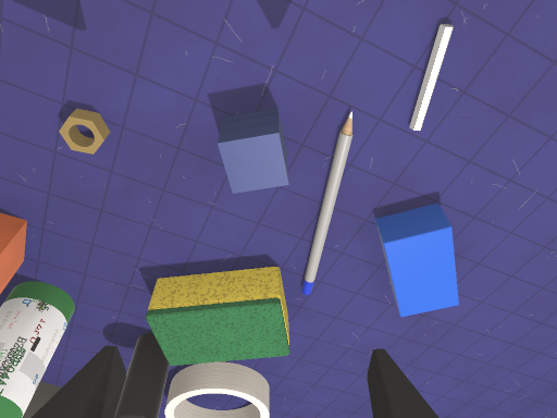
If the jaws kept going straight ahead, would they pass within 2 in of the nut at pixel column 79, row 138?
No
Which is nearer the gripper: the cylinder at pixel column 144, row 380, or the roll of tape at pixel column 222, row 383?
The cylinder
Operator check: the block at pixel column 420, row 259 left or right of TCP?
Right
Lateral offset, tool tip to the sponge at pixel column 220, row 316? In inches, please.
1.1 in to the left
how far is the cube at pixel column 254, row 150 away from the gripper tips
In inches, please.
4.1 in
how far do I still have to push forward to be even with the driver bit at pixel column 431, row 75
In inches, please.
5.1 in
